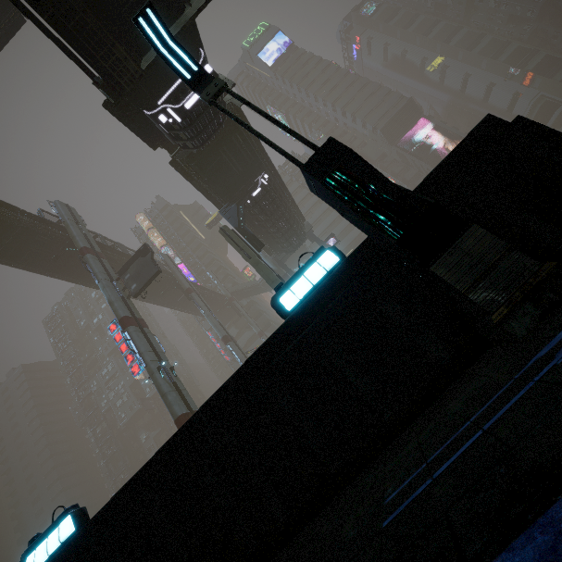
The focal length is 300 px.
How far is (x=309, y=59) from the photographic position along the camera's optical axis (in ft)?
237

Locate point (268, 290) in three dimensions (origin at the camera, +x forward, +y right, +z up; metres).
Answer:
(60.30, -2.51, -1.84)

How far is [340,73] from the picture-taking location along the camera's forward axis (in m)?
67.8

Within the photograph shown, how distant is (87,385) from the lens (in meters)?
76.7

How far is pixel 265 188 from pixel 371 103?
178ft

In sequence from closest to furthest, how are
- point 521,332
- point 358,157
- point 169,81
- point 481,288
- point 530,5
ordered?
point 521,332 → point 481,288 → point 358,157 → point 169,81 → point 530,5

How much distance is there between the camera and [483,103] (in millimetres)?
71705

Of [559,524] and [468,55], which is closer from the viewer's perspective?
[559,524]

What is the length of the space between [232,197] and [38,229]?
18997mm

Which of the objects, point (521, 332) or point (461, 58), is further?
point (461, 58)

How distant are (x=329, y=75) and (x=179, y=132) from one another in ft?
231

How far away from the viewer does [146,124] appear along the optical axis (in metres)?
14.2

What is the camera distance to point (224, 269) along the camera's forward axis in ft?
225

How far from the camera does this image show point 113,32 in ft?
31.8

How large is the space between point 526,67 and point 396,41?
32548 mm

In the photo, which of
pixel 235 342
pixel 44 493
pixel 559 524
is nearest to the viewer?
pixel 559 524

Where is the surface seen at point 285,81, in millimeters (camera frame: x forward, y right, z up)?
(74866, 1110, 50946)

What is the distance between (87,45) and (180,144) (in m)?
6.93

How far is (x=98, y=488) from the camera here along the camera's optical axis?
3090 inches

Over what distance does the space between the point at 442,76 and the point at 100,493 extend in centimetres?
13747

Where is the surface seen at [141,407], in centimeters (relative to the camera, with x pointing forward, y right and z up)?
(6652, -3139, -2836)

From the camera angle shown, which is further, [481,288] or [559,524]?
[481,288]

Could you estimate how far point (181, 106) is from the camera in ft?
42.9
